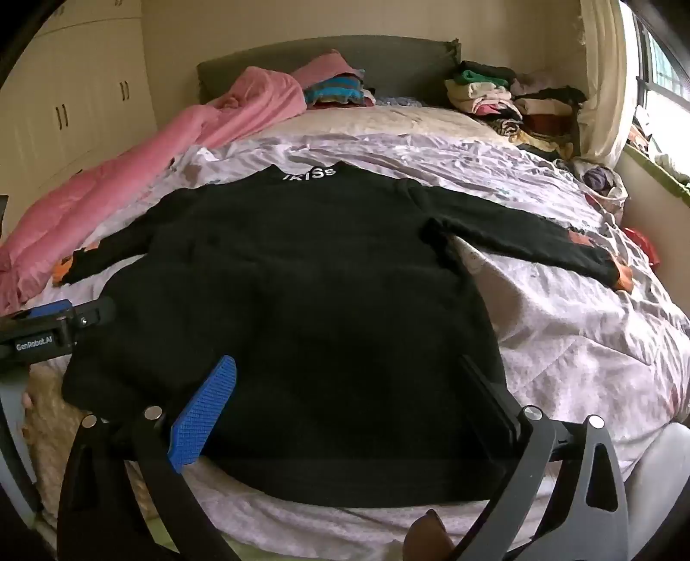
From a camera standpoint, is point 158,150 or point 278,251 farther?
point 158,150

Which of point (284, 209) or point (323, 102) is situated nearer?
point (284, 209)

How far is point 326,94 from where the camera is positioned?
1368 millimetres

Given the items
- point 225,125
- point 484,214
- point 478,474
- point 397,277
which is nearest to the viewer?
point 478,474

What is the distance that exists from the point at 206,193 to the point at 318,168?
0.672 feet

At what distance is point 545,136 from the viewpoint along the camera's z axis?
1.154m

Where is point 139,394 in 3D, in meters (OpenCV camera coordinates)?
(-0.173, 0.094, 0.161)

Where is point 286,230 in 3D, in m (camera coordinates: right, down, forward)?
(-0.069, -0.065, 0.316)

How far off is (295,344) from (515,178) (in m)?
0.588

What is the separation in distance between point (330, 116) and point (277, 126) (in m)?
0.294

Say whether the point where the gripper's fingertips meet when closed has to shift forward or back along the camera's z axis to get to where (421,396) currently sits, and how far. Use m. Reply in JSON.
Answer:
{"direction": "forward", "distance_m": 0.033}

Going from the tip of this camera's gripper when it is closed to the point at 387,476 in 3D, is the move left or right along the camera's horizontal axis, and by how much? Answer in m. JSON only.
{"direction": "right", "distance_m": 0.026}

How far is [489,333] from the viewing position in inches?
7.26

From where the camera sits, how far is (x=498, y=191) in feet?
1.325

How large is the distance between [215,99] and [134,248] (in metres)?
1.480

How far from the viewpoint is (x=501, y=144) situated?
0.758 meters

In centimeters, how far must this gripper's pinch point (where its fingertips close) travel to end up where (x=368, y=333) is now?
7.2

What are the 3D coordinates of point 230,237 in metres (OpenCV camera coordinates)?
(-0.143, -0.058, 0.314)

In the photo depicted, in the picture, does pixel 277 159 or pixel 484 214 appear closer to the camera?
pixel 484 214

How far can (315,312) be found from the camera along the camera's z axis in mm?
214

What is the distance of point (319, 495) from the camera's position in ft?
0.402

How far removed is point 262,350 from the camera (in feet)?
0.634

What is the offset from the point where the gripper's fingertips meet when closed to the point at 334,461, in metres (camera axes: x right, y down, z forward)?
(-0.006, 0.072, 0.007)

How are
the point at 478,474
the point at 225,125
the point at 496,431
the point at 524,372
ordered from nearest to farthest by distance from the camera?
the point at 496,431 < the point at 478,474 < the point at 524,372 < the point at 225,125

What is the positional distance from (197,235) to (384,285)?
262mm

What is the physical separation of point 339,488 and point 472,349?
0.135m

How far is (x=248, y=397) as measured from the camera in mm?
167
